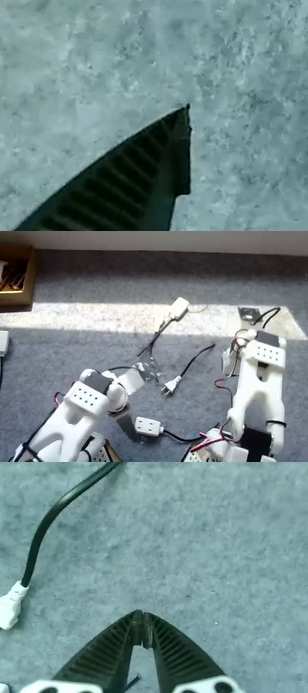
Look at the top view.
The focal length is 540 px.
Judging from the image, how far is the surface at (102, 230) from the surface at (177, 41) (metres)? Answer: Straight line: 0.063 m.
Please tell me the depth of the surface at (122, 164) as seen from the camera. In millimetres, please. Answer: It's about 113 mm away.
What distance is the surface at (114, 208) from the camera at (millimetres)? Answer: Close to 102 mm.
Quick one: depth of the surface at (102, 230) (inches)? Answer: About 3.8 in from the camera.
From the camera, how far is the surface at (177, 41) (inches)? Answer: It's roughly 5.7 in from the lens.
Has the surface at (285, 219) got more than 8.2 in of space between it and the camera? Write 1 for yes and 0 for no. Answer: 0
